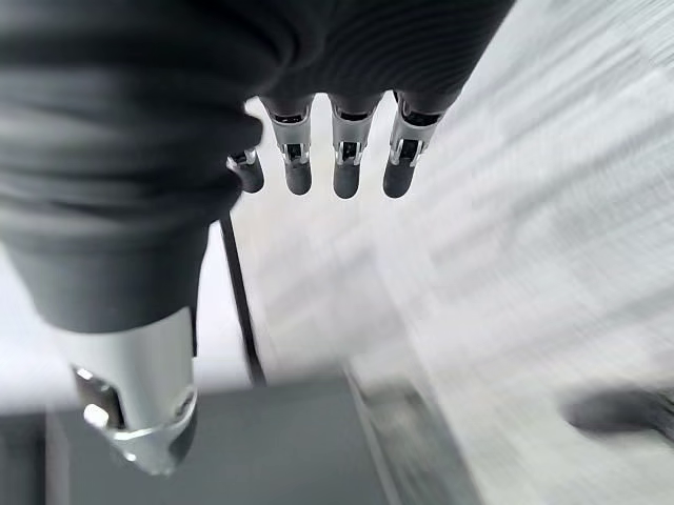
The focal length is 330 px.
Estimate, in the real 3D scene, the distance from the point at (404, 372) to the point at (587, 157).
495mm
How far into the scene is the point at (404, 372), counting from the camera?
689mm
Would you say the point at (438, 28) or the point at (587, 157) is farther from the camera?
the point at (587, 157)
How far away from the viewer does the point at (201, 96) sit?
54mm
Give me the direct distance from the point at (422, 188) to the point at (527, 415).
463mm
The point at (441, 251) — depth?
678mm
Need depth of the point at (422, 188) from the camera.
726mm
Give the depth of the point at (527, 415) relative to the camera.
544mm
